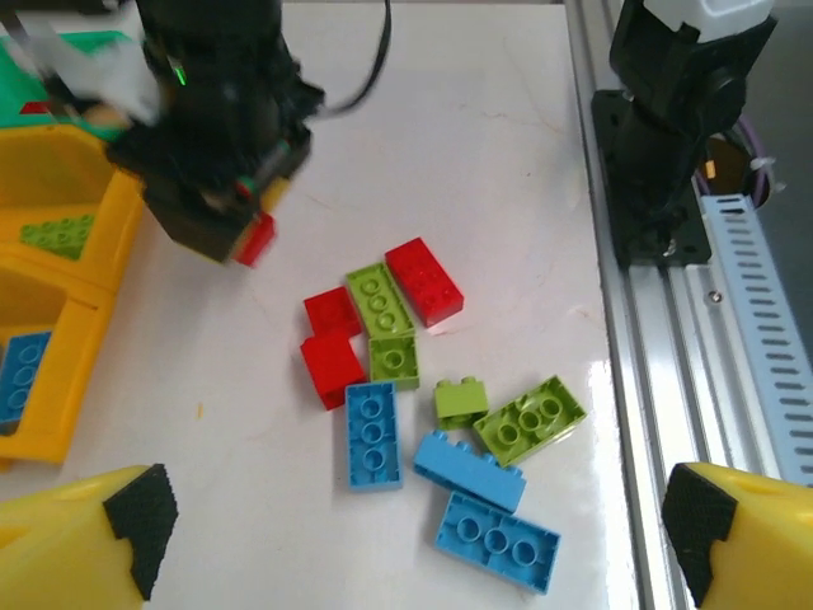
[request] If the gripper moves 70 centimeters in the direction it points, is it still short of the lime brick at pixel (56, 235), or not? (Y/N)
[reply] N.
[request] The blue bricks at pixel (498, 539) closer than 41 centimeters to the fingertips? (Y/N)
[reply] Y.
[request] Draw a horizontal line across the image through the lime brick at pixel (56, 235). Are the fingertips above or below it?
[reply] Below.
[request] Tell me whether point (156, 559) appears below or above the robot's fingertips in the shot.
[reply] Below.
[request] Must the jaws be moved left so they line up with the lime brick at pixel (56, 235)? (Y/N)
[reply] Y.
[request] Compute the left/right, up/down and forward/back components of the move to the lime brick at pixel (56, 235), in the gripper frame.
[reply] 29.2 centimeters to the left, 5.3 centimeters down and 31.9 centimeters forward.
